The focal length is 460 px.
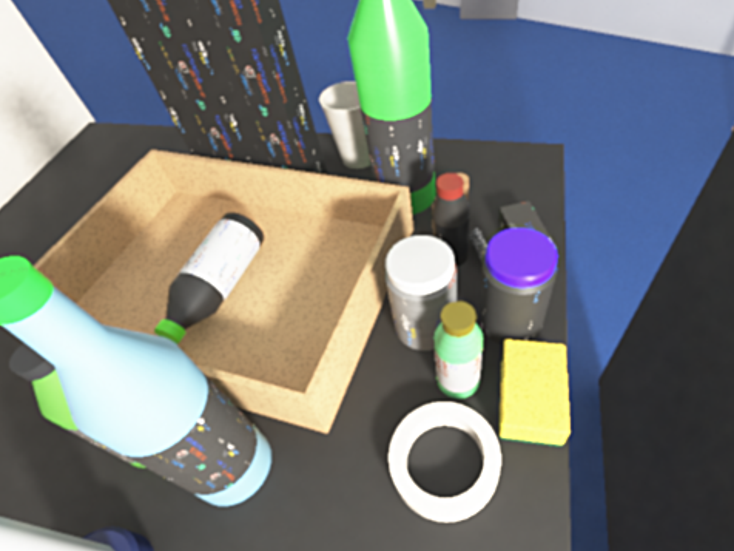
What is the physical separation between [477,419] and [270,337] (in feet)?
0.862

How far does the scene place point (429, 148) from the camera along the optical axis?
1.964ft

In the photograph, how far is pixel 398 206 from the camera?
0.567m

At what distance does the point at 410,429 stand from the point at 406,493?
0.057 meters

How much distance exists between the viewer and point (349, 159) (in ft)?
2.407

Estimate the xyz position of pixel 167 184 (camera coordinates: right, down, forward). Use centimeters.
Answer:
(-30.4, -14.0, 75.0)

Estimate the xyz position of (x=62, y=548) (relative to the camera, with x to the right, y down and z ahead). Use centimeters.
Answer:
(-21.7, 19.7, 35.2)

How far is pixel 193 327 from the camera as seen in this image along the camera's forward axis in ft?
1.935

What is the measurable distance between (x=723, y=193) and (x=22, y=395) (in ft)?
3.164

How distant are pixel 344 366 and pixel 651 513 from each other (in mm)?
700

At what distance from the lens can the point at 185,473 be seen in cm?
37.3

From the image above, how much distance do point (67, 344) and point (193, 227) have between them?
0.460 m

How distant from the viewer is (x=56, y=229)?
2.484 ft

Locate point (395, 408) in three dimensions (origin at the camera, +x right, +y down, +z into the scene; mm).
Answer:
(32, 140, 483)

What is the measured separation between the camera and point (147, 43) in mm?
592

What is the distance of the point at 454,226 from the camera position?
0.530 meters

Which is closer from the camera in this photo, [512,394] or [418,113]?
[512,394]

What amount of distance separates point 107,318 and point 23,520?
232mm

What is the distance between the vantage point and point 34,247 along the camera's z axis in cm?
73.7
